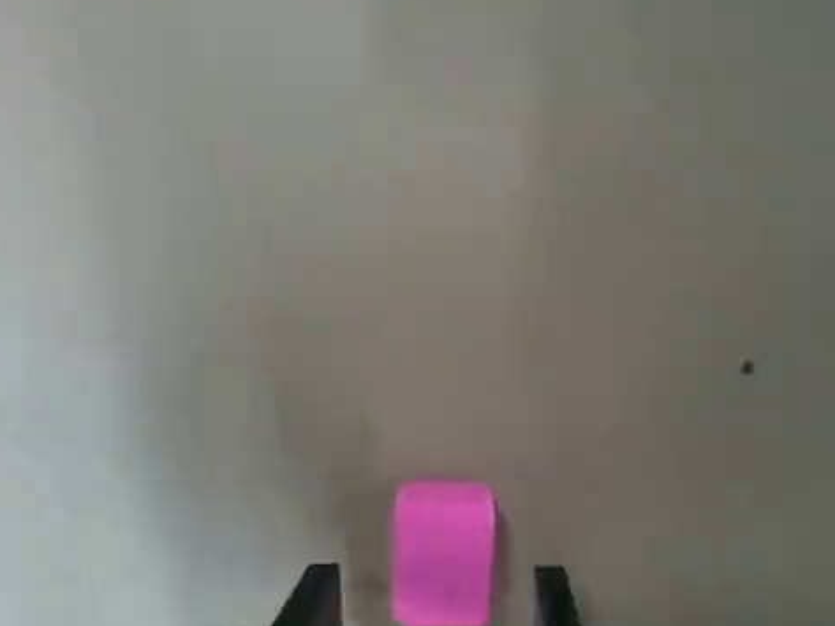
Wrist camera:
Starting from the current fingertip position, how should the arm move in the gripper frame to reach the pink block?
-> right by 1 millimetre, up by 18 millimetres, forward by 3 millimetres
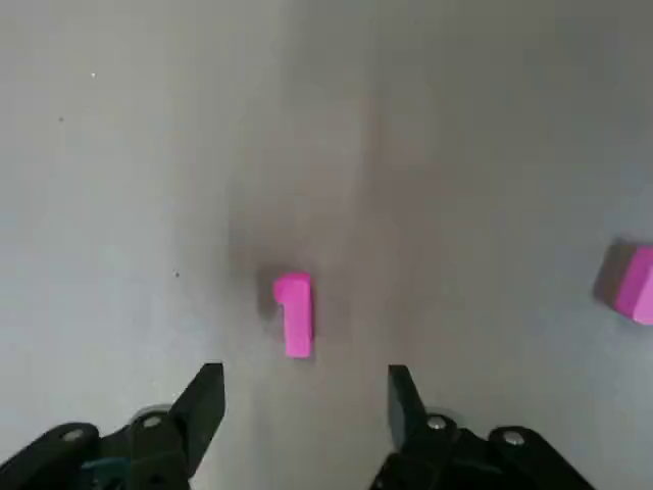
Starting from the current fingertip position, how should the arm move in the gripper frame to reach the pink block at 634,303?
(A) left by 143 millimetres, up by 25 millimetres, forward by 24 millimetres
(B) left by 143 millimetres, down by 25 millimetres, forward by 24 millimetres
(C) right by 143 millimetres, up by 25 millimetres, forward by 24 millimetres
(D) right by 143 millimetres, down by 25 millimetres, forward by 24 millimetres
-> C
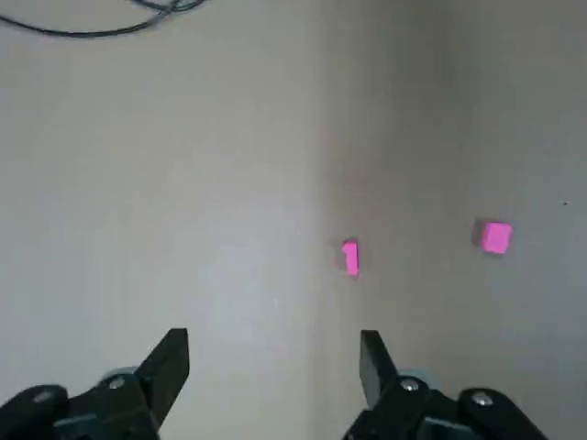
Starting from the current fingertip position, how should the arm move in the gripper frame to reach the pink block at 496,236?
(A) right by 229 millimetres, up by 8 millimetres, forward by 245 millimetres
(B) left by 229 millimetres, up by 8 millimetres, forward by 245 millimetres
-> A
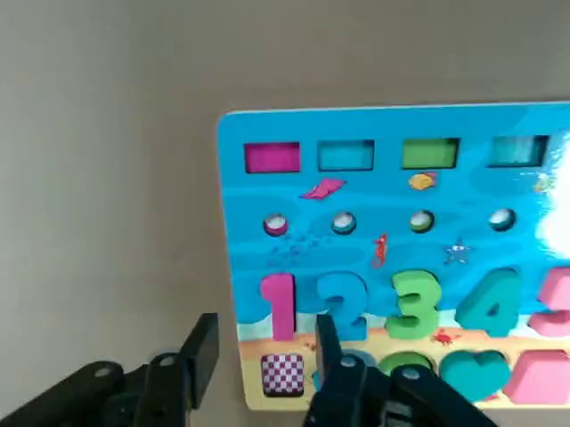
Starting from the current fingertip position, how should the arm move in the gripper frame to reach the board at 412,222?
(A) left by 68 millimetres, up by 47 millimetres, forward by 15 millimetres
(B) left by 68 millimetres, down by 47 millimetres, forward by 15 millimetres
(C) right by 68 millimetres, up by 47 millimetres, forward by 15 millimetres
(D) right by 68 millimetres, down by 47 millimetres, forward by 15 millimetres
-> C
